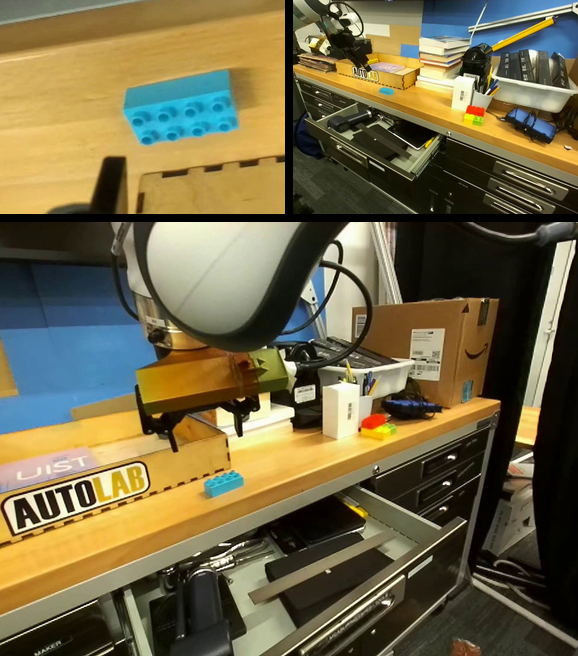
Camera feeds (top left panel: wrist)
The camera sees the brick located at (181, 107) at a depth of 0.287 m.
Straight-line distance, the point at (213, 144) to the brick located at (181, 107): 0.060 m.
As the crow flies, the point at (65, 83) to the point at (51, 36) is 0.030 m.
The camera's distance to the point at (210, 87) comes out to 0.282 m.
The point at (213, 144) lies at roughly 0.334 m from the camera.
